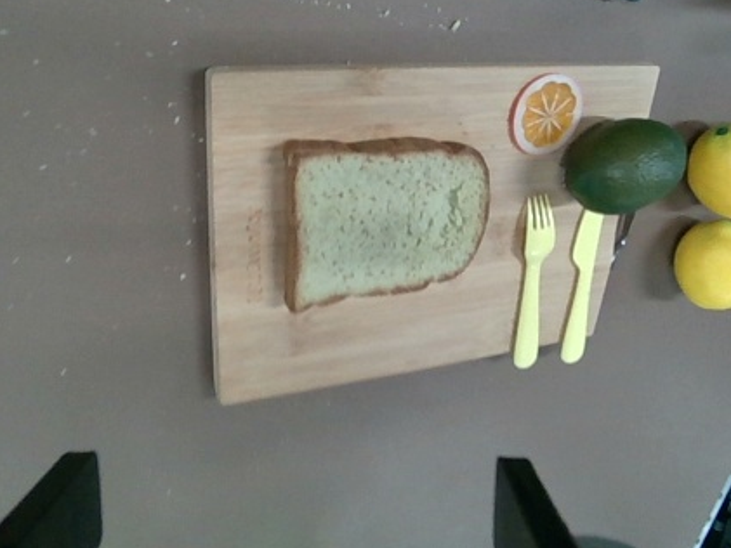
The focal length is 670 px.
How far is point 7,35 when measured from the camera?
33.6cm

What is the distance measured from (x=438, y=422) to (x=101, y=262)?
0.323m

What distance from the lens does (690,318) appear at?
2.174 ft

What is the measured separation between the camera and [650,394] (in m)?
0.698

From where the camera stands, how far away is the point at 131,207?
405 mm

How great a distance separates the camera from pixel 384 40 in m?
0.415

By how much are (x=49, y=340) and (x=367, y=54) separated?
10.74 inches

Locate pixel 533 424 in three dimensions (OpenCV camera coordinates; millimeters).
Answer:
(159, 141, 650)

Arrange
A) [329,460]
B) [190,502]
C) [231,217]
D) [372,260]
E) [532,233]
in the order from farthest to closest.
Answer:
[329,460]
[190,502]
[532,233]
[372,260]
[231,217]

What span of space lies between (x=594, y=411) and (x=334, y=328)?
12.78 inches

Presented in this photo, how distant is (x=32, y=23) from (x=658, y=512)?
81.9 centimetres

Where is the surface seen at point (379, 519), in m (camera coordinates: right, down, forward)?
(0.012, 0.225, 0.632)

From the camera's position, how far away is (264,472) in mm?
551

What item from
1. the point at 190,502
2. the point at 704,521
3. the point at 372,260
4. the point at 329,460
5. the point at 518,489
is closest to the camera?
the point at 518,489

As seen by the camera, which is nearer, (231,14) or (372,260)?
(231,14)

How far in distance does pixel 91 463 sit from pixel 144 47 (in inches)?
11.14

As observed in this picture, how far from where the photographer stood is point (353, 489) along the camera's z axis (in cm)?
60.0

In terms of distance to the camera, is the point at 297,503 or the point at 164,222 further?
the point at 297,503

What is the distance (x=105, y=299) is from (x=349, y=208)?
6.59 inches

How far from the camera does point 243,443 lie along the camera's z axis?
0.528 metres

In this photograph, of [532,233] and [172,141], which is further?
[532,233]

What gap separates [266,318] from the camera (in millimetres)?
464

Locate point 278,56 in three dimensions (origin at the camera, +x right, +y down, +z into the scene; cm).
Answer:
(-5.2, -13.1, 39.4)
